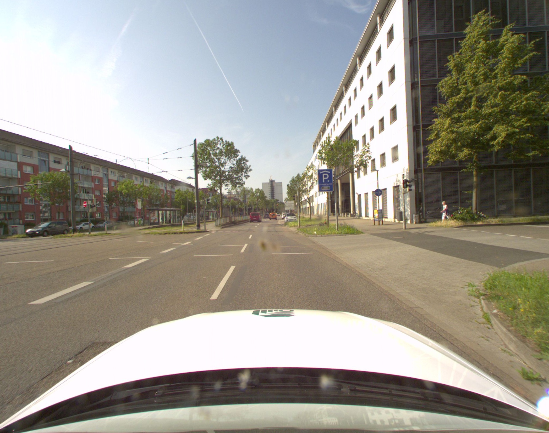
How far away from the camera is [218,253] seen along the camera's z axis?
32.7 feet

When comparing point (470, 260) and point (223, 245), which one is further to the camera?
point (223, 245)

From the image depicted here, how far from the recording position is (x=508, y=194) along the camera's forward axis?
20082 mm

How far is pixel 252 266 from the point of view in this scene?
7.47 metres

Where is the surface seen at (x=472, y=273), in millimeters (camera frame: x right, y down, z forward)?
(4441, 1258, 5823)

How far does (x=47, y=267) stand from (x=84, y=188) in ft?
197

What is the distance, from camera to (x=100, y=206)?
59.2 metres

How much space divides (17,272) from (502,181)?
28432 mm

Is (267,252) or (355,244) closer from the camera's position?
(267,252)

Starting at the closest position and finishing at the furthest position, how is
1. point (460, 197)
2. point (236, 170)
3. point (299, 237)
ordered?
point (299, 237), point (460, 197), point (236, 170)

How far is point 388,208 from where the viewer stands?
24447 millimetres

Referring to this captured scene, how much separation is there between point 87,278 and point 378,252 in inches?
352

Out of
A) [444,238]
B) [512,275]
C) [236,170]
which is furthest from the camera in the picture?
[236,170]

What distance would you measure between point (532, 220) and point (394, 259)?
14.8 meters

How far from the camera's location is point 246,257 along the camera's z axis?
9.12m

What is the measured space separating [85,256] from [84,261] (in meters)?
1.36

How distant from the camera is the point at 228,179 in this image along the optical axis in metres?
31.7

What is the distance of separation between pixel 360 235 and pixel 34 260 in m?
14.9

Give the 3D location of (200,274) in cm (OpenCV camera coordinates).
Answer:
(-193, 148, 660)

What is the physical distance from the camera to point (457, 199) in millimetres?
20172

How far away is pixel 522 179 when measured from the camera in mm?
20220

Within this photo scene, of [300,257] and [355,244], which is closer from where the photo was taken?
[300,257]

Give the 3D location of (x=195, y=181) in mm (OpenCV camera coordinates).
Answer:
(-7287, -3214, 23117)
